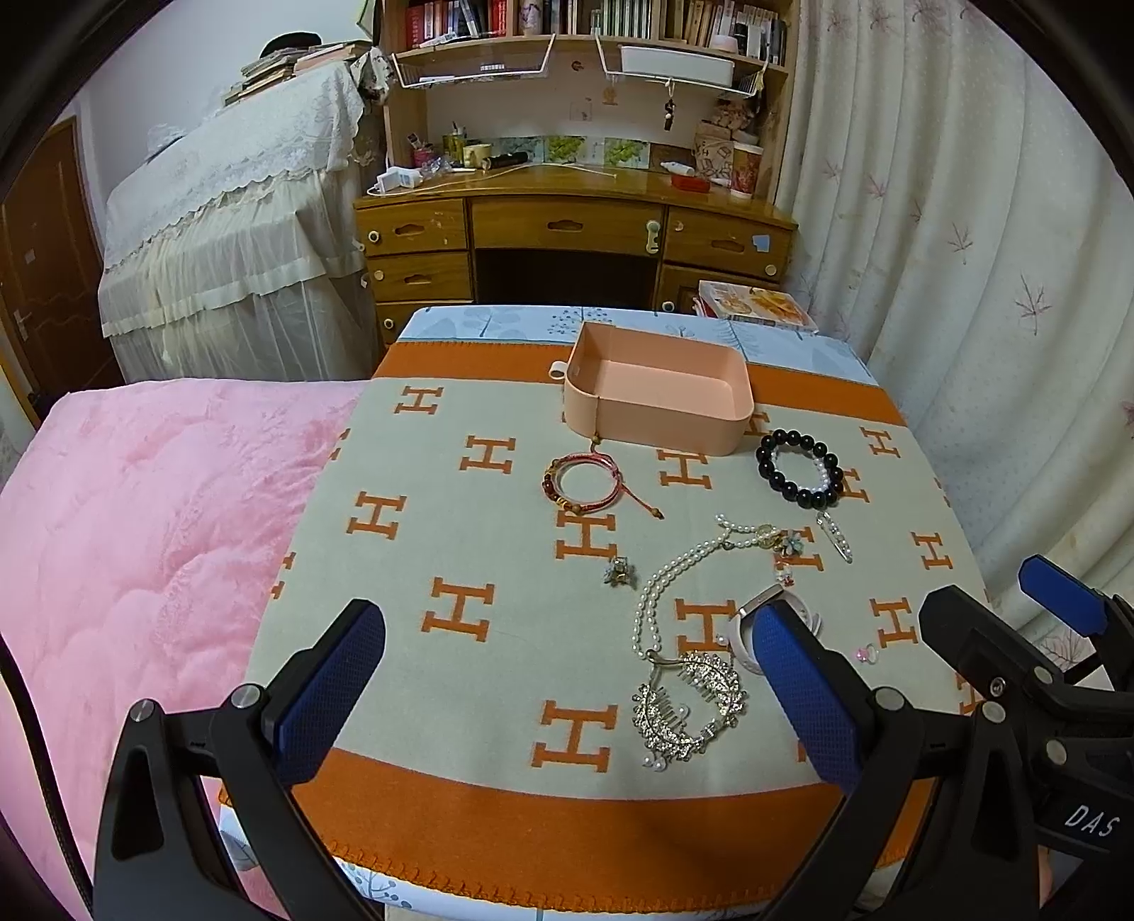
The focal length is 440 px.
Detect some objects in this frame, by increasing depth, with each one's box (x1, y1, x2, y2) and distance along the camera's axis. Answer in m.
pearl necklace: [632, 514, 799, 772], 0.236 m
silver hair clip: [632, 650, 747, 772], 0.236 m
small flower hair claw: [781, 531, 804, 557], 0.323 m
silver hair clip: [816, 510, 853, 564], 0.341 m
black bead bracelet: [756, 429, 845, 510], 0.356 m
red string bracelet: [542, 448, 663, 519], 0.362 m
pink storage box: [553, 322, 755, 456], 0.445 m
wooden desk: [355, 166, 797, 345], 1.020 m

